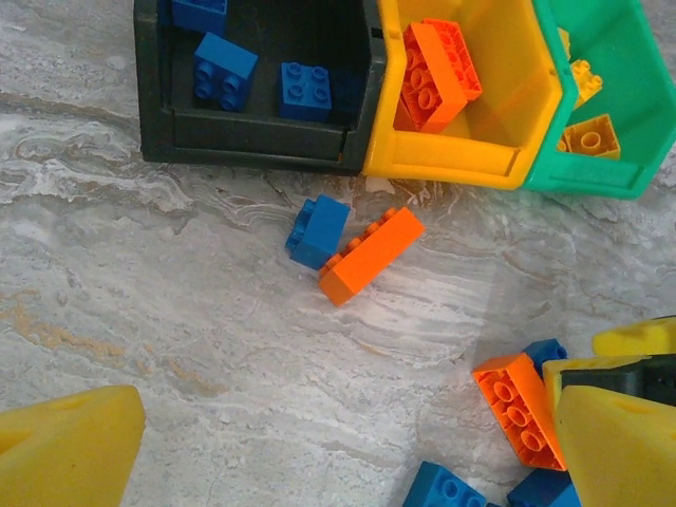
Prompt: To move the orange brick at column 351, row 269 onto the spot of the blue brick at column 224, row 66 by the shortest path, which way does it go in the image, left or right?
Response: Left

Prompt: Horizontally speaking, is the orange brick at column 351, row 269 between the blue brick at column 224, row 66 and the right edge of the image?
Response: Yes

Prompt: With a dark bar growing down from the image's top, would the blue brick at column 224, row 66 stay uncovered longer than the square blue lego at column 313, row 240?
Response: No

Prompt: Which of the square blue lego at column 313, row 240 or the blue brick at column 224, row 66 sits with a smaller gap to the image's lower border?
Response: The square blue lego

